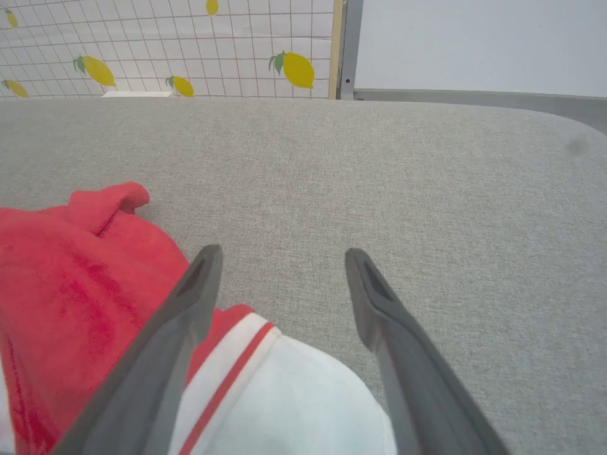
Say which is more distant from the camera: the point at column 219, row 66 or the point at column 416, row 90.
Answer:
point at column 416, row 90
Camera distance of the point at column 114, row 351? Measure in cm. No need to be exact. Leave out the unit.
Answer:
12
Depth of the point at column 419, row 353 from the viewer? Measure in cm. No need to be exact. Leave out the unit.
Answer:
7
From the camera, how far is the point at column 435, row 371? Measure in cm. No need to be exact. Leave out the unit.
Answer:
7
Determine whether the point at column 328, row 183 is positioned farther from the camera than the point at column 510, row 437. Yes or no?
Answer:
yes
